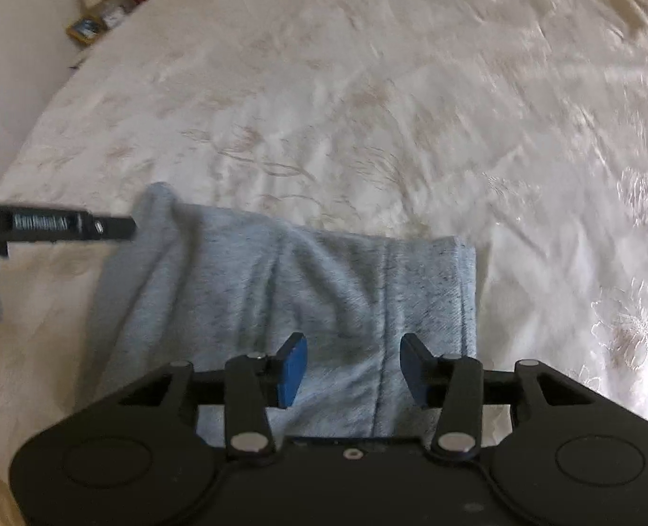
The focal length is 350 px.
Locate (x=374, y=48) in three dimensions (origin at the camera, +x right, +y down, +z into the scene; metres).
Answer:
(0.060, -0.276, 0.390)

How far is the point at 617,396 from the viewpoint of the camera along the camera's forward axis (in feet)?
0.501

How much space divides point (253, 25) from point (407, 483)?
0.703 metres

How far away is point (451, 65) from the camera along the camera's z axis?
13.29 inches

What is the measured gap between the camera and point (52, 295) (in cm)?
32.1

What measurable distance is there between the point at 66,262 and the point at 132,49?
26.79 inches

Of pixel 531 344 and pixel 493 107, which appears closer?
pixel 531 344

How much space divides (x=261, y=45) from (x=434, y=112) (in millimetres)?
342

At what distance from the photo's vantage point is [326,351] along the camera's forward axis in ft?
0.685

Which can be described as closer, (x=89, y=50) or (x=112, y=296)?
(x=112, y=296)

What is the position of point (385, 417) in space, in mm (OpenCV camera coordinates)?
(33, 87, 183)

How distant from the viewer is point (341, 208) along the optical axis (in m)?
0.277

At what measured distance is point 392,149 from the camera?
11.55 inches

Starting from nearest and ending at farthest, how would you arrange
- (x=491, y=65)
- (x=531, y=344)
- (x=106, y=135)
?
(x=531, y=344) → (x=491, y=65) → (x=106, y=135)

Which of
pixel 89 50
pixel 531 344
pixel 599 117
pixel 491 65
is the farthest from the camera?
pixel 89 50

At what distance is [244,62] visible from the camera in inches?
18.07

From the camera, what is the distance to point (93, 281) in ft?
1.002

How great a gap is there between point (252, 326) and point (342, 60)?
1.126 ft

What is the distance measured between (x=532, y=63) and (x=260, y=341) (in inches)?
16.38

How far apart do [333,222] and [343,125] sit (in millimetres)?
117

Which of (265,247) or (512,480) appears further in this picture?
(265,247)

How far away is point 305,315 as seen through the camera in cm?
22.4

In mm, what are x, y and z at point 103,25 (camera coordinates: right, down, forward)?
(-1187, -1236, 1261)
